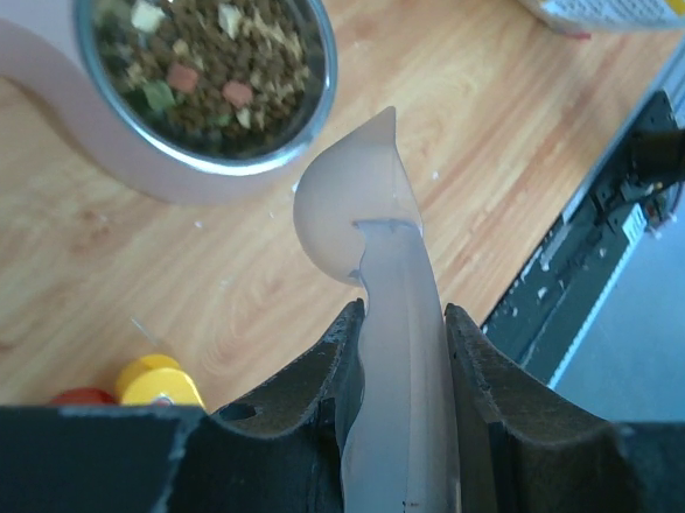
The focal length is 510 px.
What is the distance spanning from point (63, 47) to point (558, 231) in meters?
0.444

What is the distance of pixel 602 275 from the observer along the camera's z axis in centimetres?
54.7

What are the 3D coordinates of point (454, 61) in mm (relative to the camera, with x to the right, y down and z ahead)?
(96, -166, 419)

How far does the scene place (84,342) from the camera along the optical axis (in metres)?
0.301

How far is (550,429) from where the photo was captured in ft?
0.208

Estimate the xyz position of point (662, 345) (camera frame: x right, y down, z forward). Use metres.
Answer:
(0.435, 0.123, 0.634)

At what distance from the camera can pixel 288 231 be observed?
1.167 feet

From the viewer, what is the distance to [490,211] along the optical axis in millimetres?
453

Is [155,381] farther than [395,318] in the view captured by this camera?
Yes

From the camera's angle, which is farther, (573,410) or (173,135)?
(173,135)

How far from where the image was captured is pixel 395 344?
125 millimetres

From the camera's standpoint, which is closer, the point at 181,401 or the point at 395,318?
the point at 395,318

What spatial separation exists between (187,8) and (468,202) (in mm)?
261

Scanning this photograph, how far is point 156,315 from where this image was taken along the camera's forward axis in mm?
318

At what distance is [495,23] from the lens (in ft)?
1.443

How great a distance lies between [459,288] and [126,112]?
0.964 feet

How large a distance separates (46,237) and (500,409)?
28.0 centimetres

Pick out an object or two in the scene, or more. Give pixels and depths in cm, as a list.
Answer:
- translucent scoop [357, 203]: 16.3 cm
